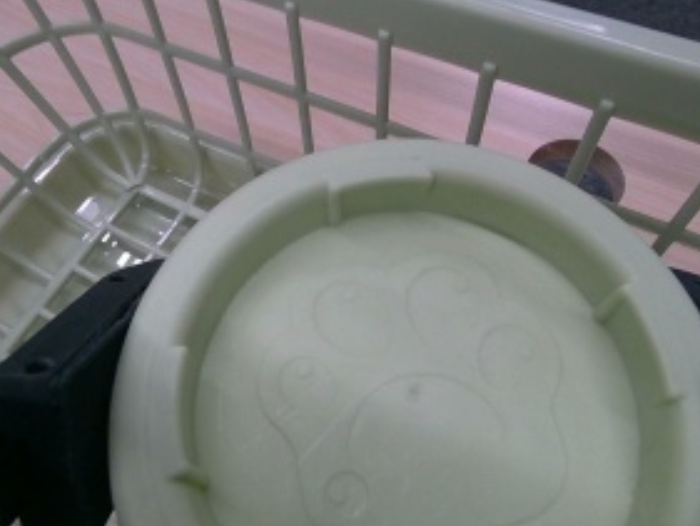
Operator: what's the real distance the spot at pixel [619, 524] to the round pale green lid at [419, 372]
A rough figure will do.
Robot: 30 mm.
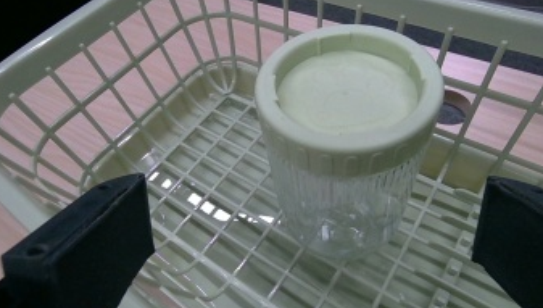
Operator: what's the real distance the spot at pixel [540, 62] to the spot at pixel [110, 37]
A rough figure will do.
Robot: 1323 mm.
